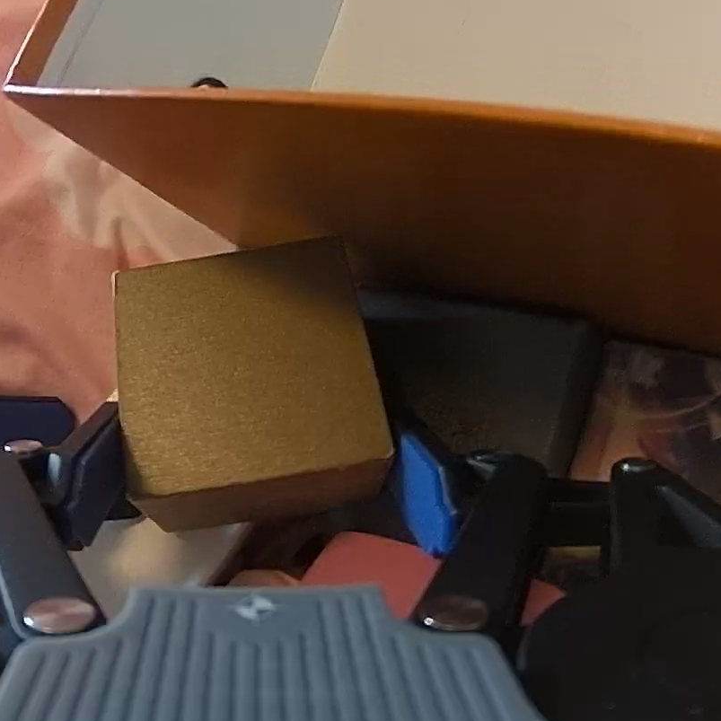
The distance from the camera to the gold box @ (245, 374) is 13.4 cm.
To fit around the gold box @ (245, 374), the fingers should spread 5.2 cm.
